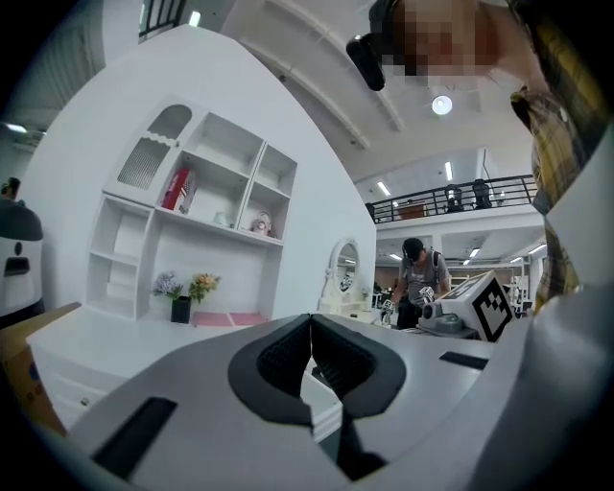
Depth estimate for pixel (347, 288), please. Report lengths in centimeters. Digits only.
161

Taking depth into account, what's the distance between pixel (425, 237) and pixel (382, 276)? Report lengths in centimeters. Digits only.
329

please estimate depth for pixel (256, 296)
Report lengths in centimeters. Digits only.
95

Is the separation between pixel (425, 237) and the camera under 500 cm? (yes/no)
yes

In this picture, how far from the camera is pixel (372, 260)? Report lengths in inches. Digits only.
85

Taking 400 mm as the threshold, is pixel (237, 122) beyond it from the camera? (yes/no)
yes

